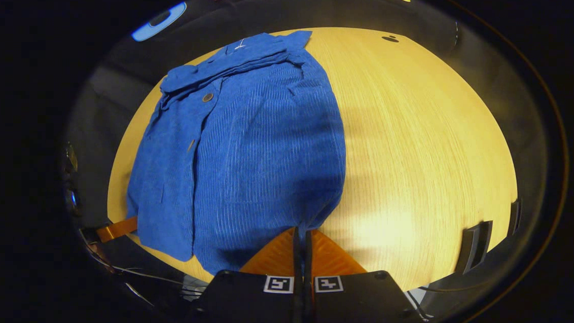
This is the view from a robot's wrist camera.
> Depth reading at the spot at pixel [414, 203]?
~11.8cm
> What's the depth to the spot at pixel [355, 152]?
~15.5cm
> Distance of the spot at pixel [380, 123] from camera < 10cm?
no
